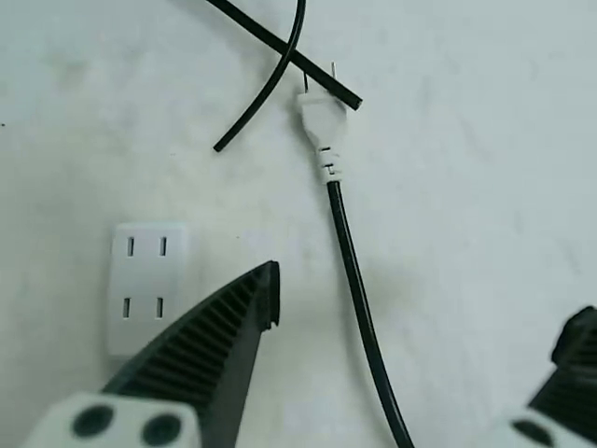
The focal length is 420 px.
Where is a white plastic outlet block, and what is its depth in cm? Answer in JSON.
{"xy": [147, 285], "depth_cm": 15.0}
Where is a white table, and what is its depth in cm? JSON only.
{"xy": [485, 140], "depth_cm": 18.2}
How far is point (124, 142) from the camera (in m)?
0.189
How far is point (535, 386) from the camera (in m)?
0.159
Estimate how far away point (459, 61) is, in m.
0.192
